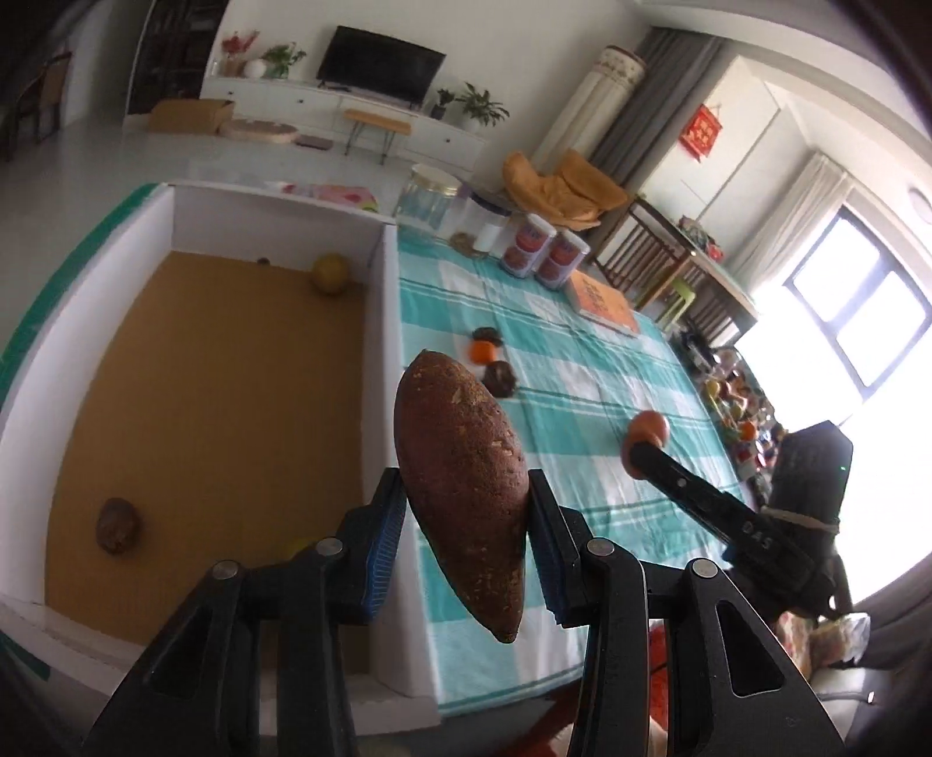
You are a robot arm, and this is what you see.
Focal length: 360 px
Picture this frame reflected across its vertical center line. On which side of the book seen at (600, 303), left or right, does the yellow round fruit seen at (331, 269) land?
Right
Listing the yellow round fruit seen at (331, 269) and the book seen at (600, 303) by position from left to right, someone accidentally reversed the order. Which ended up first, the yellow round fruit seen at (331, 269) or the book seen at (600, 303)?
The book
If they were exactly equal in size, which would fill more of the frame: the book seen at (600, 303) or the brown fruit seen at (461, 461)?
The brown fruit
At a constant speed, which of the book seen at (600, 303) or the yellow round fruit seen at (331, 269) would the camera reach later if heading straight for it?
The book
A caption banner slides in from one edge of the photo. From which edge, top or bottom, must it come to cover the book seen at (600, 303) before the brown fruit seen at (461, 461)?
Top
